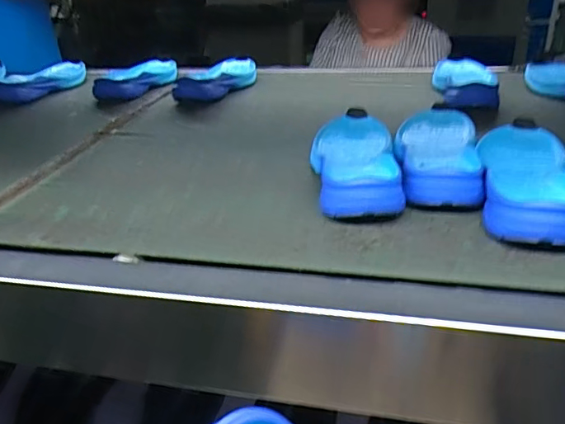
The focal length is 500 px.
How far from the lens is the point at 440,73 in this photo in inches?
35.15

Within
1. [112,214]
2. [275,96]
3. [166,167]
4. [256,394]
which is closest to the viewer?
[112,214]

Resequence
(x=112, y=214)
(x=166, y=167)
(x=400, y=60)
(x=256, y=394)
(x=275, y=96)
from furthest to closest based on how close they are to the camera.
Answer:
(x=400, y=60) > (x=275, y=96) > (x=256, y=394) > (x=166, y=167) > (x=112, y=214)

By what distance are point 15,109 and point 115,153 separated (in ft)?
1.163

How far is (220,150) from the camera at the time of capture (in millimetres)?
676

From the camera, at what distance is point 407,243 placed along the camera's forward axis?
0.435 meters

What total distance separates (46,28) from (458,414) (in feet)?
4.477

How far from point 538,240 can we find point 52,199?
489 millimetres

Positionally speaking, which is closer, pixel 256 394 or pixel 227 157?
pixel 227 157

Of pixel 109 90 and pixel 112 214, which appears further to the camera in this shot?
pixel 109 90

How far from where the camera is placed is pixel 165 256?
447 millimetres

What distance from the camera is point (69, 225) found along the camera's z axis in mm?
506

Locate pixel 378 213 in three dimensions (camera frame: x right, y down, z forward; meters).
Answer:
(0.086, 0.001, 0.450)

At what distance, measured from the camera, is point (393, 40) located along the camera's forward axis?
56.50 inches

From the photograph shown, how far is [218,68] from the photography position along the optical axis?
99.0cm

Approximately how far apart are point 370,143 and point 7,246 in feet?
1.339

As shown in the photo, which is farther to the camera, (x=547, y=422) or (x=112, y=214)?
(x=547, y=422)

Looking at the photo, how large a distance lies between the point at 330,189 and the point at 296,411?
490 millimetres

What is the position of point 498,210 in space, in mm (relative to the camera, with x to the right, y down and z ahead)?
(185, -1, 428)

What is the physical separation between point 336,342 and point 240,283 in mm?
564

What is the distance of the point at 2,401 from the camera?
81.2cm

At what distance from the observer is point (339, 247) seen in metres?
0.438

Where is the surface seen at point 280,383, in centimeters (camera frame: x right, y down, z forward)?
(-0.3, 30.2, 88.3)
